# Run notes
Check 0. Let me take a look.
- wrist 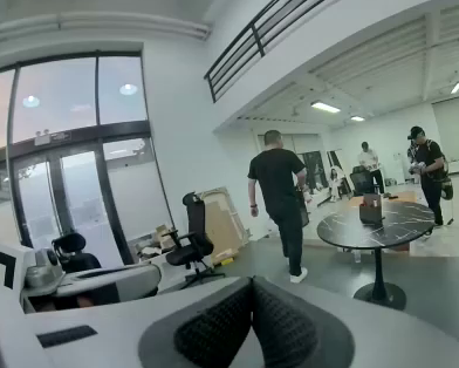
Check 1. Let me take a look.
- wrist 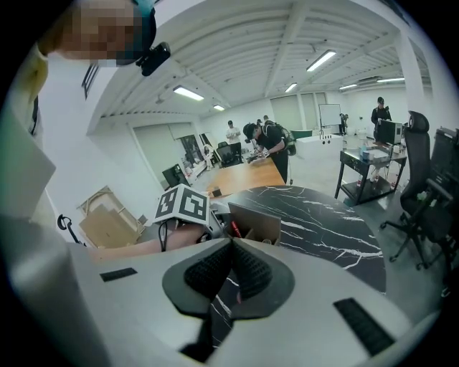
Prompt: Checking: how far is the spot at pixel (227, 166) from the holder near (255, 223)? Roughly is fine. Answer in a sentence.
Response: That's roughly 3.5 m.

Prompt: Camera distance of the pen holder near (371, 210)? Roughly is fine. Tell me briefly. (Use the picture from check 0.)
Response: Around 1.0 m.

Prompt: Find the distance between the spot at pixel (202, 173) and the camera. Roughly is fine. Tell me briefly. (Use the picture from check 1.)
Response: 5.3 m from the camera.

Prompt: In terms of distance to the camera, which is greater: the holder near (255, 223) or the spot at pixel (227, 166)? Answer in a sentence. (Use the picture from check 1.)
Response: The spot at pixel (227, 166) is more distant.

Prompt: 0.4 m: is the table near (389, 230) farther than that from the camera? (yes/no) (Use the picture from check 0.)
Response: yes

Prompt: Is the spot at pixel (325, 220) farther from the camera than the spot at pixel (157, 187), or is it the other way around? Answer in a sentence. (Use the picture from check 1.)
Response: The spot at pixel (157, 187) is deeper.

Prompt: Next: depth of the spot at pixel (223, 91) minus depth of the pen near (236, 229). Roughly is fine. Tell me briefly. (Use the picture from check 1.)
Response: About 2.9 m further away.

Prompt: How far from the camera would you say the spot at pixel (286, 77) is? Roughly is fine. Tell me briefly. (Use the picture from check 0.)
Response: Looks like 2.1 m.

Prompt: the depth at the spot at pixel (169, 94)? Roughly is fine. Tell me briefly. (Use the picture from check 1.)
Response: 2.2 m.

